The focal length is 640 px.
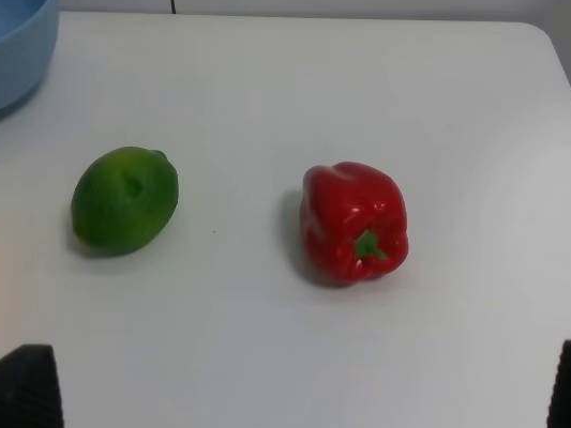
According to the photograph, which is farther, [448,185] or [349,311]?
[448,185]

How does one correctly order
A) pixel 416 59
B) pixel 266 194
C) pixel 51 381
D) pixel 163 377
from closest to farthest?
pixel 51 381, pixel 163 377, pixel 266 194, pixel 416 59

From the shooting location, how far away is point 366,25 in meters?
0.678

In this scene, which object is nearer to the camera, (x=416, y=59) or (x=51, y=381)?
(x=51, y=381)

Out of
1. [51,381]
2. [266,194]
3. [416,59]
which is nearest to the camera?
[51,381]

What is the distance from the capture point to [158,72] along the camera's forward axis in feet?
2.019

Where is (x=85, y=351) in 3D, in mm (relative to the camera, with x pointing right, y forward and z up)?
(-130, 421, -89)

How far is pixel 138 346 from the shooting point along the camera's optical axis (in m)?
0.425

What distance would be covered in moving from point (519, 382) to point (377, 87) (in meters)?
0.308

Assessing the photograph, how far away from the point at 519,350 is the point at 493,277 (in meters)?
0.060

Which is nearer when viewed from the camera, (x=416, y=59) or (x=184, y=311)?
(x=184, y=311)

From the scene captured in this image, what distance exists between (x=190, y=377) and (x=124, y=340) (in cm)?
5.2

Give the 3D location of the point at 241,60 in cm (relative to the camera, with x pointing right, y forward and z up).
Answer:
(-4.2, 63.2, 14.9)

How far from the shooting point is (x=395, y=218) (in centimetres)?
43.2

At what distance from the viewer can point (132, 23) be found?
0.667 m

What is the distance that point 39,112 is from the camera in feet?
1.881

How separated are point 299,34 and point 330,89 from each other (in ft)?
0.296

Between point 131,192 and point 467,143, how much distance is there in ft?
0.961

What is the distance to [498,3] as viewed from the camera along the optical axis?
68.3 centimetres

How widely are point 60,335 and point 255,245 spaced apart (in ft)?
0.486

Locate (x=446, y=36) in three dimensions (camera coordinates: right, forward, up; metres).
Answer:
(0.164, 0.667, 0.181)

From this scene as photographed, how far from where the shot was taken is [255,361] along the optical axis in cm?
41.9

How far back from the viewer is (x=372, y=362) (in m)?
0.421
